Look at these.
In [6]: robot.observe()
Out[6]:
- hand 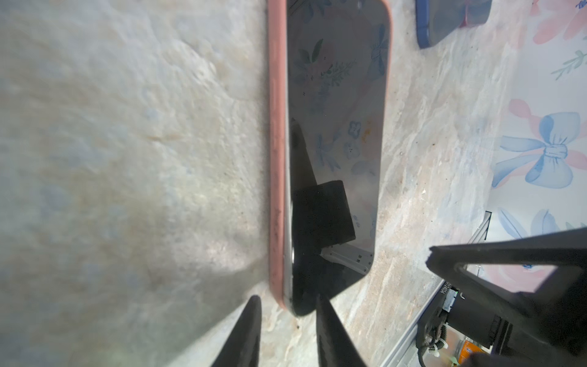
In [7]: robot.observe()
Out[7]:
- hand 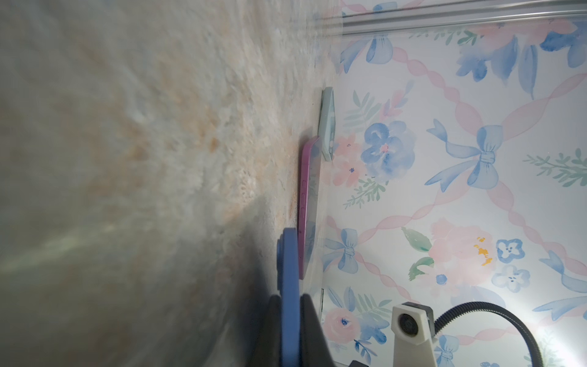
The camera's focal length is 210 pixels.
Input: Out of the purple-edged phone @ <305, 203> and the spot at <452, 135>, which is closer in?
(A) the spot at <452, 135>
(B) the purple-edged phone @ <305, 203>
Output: B
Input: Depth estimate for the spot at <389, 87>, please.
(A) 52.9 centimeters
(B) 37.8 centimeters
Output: A
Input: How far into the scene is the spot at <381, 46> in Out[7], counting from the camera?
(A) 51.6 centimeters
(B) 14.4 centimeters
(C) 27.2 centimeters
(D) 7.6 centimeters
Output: A
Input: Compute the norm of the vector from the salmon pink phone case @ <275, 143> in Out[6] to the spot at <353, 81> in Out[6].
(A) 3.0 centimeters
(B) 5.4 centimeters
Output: B
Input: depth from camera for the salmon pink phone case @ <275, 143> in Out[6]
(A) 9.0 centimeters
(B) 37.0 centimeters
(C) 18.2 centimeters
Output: A
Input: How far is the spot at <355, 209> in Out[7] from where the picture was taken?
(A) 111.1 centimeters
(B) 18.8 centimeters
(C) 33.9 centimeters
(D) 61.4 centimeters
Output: D
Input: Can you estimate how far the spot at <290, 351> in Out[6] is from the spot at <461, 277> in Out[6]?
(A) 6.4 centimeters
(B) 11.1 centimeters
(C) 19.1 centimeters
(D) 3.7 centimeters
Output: B
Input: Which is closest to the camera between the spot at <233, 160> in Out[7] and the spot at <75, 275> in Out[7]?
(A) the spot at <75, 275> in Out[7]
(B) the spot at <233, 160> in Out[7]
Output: A
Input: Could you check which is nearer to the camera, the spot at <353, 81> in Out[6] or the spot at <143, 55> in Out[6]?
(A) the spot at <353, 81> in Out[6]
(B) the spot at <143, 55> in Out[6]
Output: B
